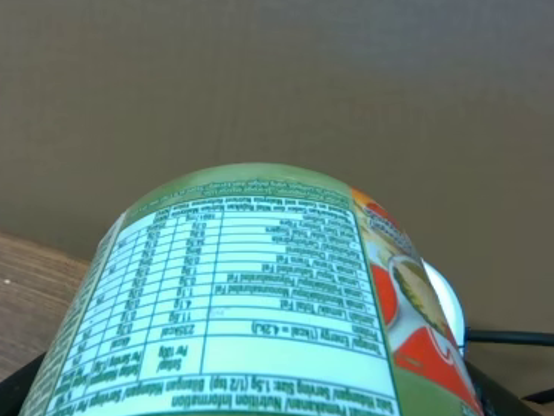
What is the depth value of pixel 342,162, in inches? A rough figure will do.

9

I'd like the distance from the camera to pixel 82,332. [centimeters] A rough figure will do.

7

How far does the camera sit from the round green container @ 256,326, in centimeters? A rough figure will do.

6

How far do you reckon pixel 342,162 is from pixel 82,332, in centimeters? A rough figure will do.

17

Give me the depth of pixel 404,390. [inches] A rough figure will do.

2

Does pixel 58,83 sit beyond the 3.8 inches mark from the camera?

yes

